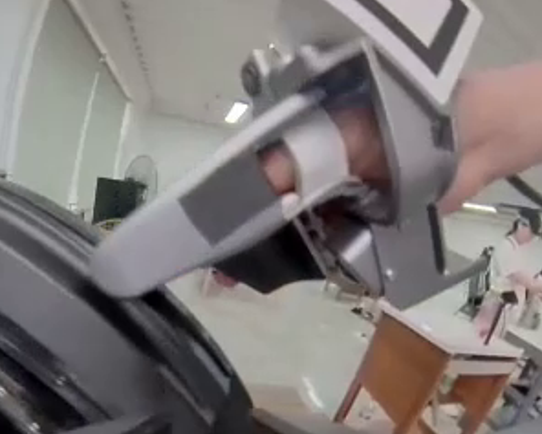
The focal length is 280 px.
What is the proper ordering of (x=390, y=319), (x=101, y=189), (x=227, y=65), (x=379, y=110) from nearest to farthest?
(x=379, y=110)
(x=390, y=319)
(x=101, y=189)
(x=227, y=65)

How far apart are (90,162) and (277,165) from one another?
156.90 inches

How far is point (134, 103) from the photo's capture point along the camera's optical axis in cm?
471.6

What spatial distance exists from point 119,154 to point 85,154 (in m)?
1.73

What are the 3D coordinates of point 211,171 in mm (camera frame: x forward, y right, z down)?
(107, -22, -18)

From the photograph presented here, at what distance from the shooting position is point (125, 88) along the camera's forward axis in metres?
3.99

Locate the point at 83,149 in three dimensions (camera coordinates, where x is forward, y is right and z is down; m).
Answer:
(2.887, -2.187, -0.936)

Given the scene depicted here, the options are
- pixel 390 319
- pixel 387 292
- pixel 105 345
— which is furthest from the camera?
pixel 390 319

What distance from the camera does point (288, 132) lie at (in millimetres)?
119

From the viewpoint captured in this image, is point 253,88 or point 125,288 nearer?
point 125,288

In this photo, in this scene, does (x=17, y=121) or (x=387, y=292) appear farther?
(x=17, y=121)

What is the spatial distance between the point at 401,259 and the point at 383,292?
0.02 metres

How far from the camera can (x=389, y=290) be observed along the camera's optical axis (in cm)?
14.3

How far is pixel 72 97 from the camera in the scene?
2.34 m

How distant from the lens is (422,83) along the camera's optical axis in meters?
0.12

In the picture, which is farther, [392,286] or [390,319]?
[390,319]

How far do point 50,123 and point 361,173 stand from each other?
9.249 ft

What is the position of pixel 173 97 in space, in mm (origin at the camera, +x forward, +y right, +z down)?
(5054, -1750, -2349)

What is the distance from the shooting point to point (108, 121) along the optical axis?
3.72 meters

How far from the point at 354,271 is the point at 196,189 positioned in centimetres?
8.8

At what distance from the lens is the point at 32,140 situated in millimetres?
1720

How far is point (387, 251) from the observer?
14.1 centimetres

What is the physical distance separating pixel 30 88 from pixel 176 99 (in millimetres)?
3753
